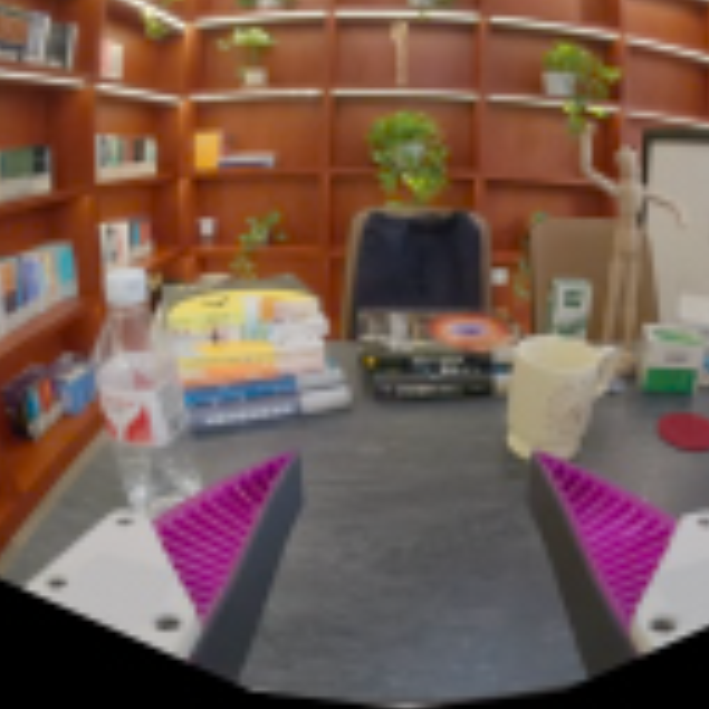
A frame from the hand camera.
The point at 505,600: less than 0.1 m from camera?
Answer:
No
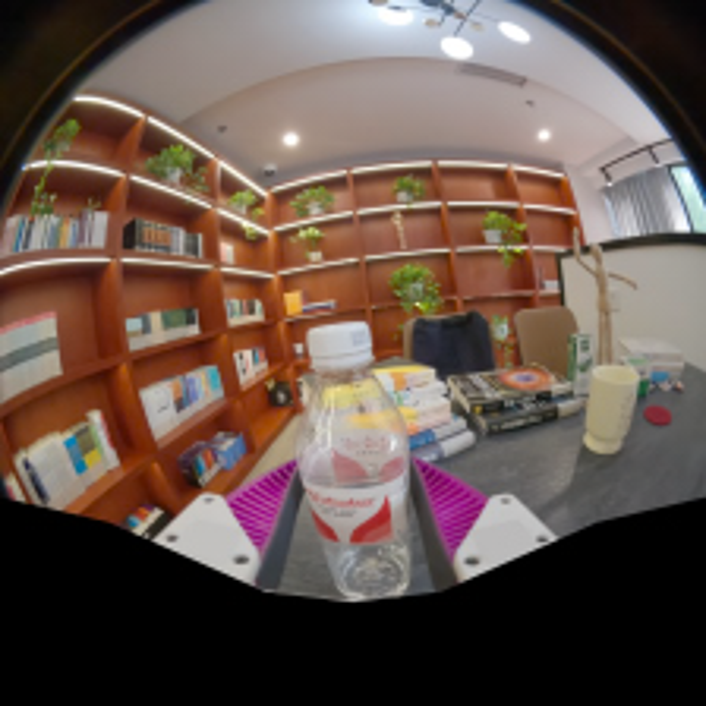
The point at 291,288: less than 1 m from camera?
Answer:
No
